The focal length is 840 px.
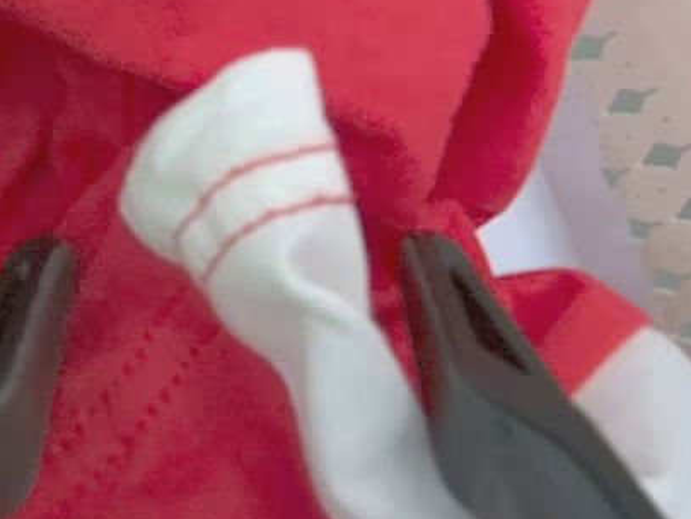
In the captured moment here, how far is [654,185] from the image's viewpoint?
17.0 cm

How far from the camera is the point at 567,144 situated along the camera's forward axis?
17.9 centimetres

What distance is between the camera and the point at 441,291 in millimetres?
98

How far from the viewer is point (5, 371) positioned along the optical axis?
3.26 inches

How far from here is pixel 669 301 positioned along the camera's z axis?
0.181 meters

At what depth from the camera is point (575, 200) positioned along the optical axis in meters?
0.184
